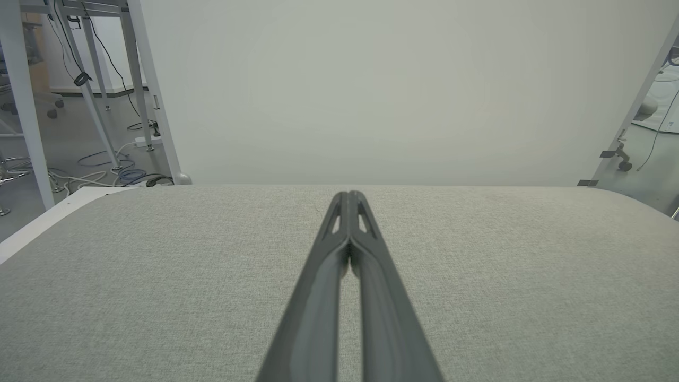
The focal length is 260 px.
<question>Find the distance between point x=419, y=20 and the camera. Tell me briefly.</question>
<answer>Depth: 21.2 inches.</answer>
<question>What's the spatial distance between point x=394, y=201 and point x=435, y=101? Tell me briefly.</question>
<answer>approx 13.1 inches</answer>
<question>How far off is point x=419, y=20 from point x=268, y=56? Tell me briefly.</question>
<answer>It's about 13.2 inches.</answer>
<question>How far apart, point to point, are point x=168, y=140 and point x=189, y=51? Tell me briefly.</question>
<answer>Roughly 9.6 inches.</answer>
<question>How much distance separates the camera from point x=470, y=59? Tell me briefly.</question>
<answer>Around 22.6 inches.</answer>
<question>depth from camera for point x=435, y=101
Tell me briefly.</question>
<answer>Estimated at 24.6 inches.</answer>
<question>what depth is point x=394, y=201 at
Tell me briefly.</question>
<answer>It's roughly 16.9 inches from the lens.</answer>
